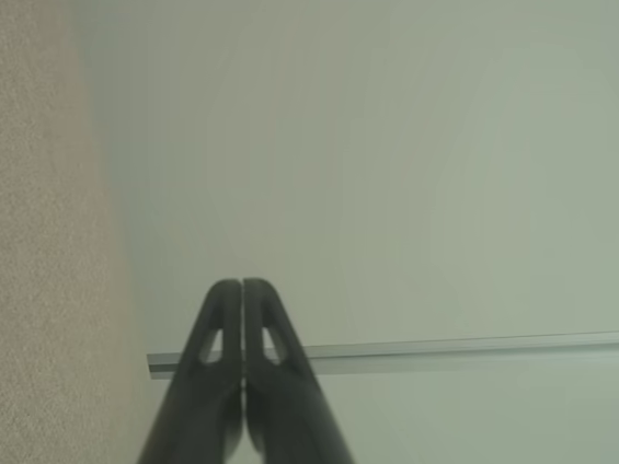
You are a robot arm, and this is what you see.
point (48, 315) depth: 297 mm
lens-to-point (130, 116) distance: 730 mm
depth reading for point (128, 389): 443 mm
nearest pick (point (245, 259), point (61, 102)): Point (61, 102)
camera range to point (48, 257): 305 mm
Euclidean distance point (130, 116) to point (48, 257): 469 mm
